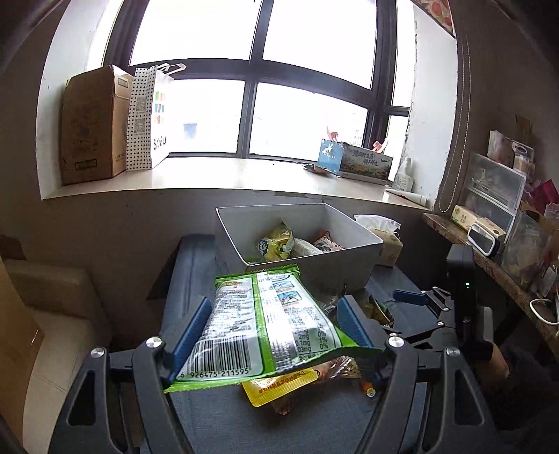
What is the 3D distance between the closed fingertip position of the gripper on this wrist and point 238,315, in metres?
0.04

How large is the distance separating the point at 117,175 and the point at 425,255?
52.19 inches

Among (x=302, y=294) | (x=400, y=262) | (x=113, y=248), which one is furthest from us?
(x=400, y=262)

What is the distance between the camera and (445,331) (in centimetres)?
15.7

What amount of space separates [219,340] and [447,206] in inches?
40.10

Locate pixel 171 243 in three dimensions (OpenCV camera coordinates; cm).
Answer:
(-29.3, 0.4, 55.4)

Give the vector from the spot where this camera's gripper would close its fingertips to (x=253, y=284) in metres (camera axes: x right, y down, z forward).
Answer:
(-0.015, -0.006, 0.014)

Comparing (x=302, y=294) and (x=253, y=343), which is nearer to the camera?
(x=253, y=343)

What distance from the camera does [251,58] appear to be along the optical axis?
29.59 inches

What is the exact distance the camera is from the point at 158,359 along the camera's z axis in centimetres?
6.3

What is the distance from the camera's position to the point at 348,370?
25.0 centimetres

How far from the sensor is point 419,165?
77.9 cm

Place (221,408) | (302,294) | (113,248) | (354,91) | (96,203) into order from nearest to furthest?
(302,294) < (221,408) < (96,203) < (113,248) < (354,91)

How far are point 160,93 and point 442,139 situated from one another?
46.50 inches

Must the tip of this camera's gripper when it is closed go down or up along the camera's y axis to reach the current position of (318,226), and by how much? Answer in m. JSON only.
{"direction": "up", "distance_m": 0.076}

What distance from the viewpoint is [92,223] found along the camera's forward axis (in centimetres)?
45.8

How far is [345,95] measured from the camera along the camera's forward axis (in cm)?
92.8

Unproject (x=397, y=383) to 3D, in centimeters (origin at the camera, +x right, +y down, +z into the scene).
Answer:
(3.9, 4.5, 5.0)

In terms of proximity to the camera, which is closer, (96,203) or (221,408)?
(221,408)

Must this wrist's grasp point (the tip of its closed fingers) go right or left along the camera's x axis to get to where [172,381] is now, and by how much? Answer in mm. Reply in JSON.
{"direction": "left", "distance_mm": 36}

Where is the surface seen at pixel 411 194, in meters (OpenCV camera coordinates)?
(0.591, -0.206, 0.786)

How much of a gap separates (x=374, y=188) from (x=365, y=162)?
0.495ft

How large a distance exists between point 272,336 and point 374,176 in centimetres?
105.0

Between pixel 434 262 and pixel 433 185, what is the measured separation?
1.403 feet

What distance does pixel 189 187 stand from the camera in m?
0.51

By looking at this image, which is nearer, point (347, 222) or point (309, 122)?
point (347, 222)

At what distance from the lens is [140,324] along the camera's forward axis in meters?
0.68
